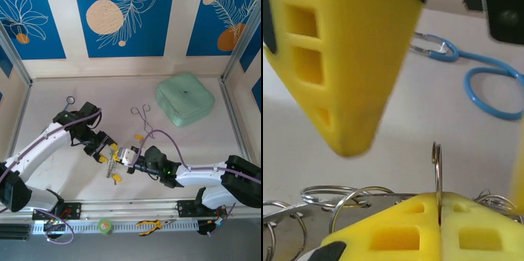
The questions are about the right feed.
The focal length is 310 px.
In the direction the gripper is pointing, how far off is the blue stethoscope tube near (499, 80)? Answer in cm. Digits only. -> 39
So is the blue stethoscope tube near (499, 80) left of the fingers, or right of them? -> right
